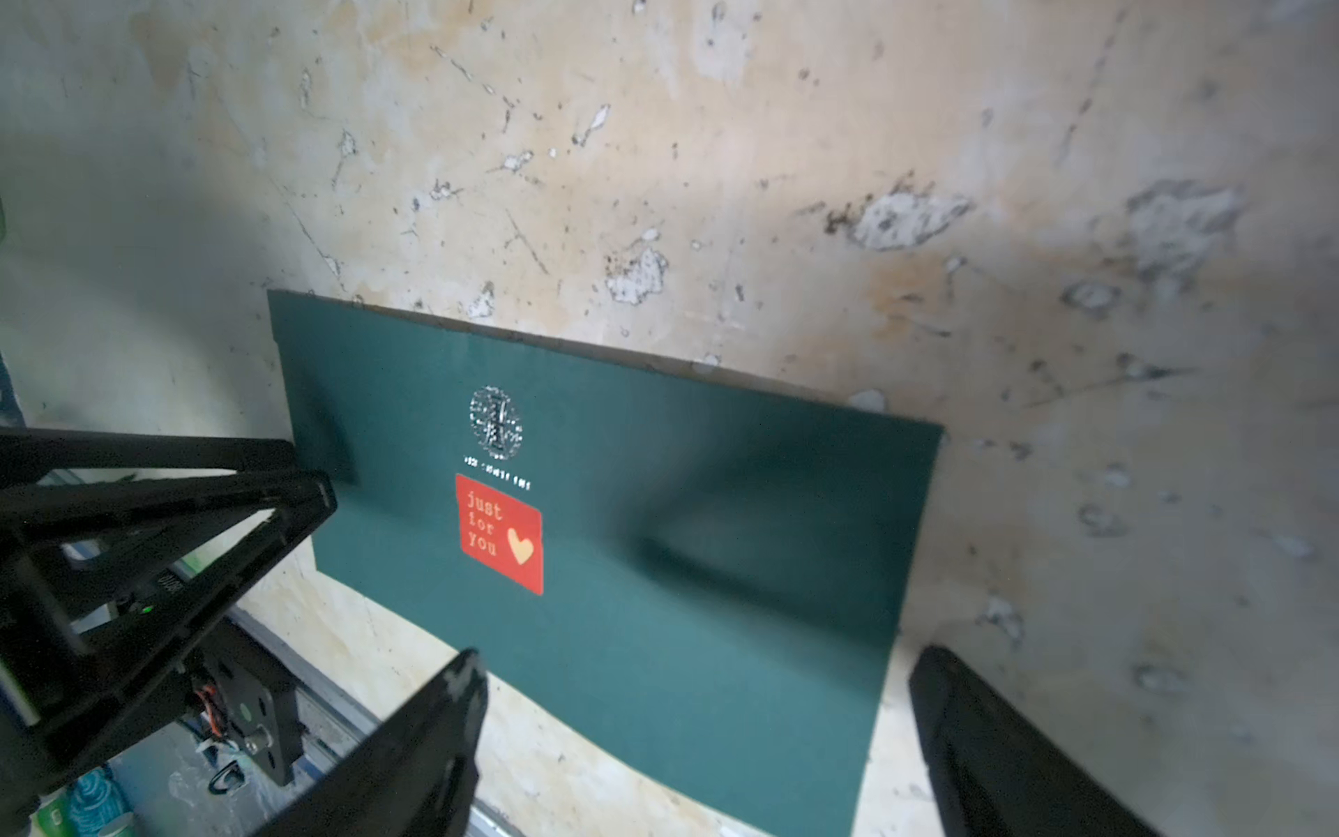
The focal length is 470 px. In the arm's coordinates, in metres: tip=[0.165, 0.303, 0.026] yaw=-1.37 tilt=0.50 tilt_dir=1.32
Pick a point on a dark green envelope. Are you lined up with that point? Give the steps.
Dark green envelope: pixel (727, 507)
Where the gripper would land: (723, 616)
Error right in the picture ≈ 0.000 m
Error up in the picture ≈ 0.027 m
Picture right, in the arm's axes = (cos(yaw), sin(yaw)) = (cos(-1.37), sin(-1.37)) = (0.199, -0.980)
Picture up, in the arm's axes = (-sin(yaw), cos(yaw)) = (0.980, 0.199)
Move = error right × picture right + error up × picture up = 0.000 × (0.199, -0.980) + 0.027 × (0.980, 0.199) = (0.026, 0.005) m
Target = tip + move = (0.165, 0.303) + (0.026, 0.005) = (0.191, 0.308) m
Length of the move = √(0.026² + 0.005²) = 0.026 m
Lined up (within 0.02 m)? 0.026 ≥ 0.02, so no
